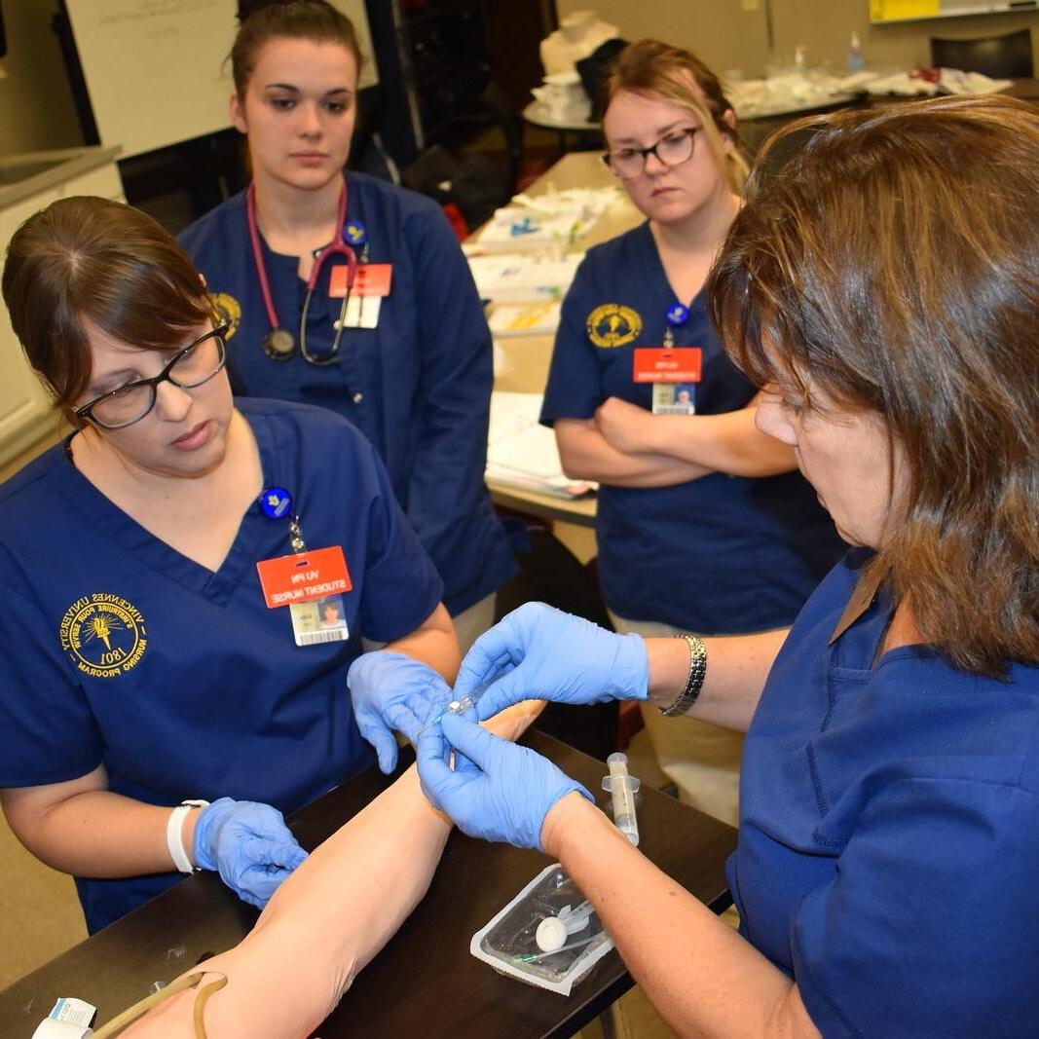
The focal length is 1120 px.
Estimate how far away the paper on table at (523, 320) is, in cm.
305.0
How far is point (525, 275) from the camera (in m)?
3.217
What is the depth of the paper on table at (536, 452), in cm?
240.8
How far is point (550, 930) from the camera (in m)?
1.074
